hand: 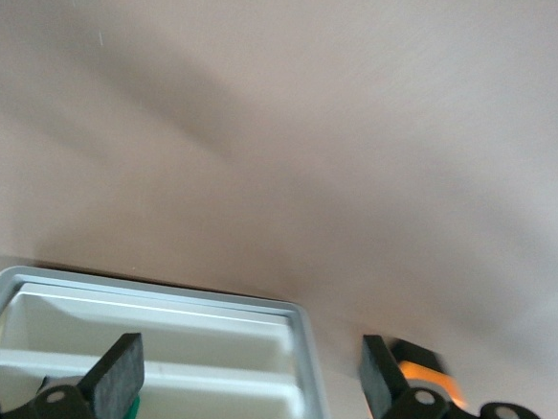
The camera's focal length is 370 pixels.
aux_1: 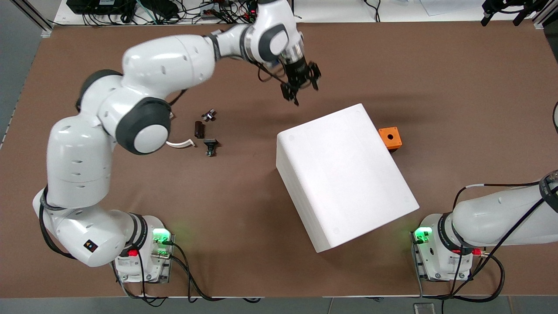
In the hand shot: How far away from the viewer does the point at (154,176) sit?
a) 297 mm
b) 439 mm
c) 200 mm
a) 297 mm
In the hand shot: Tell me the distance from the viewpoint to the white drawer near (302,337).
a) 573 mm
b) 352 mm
b) 352 mm
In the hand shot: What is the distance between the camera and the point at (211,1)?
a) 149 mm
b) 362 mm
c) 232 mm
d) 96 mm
c) 232 mm
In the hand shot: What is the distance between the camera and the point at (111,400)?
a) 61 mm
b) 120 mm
b) 120 mm
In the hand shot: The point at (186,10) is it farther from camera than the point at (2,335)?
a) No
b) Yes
a) No
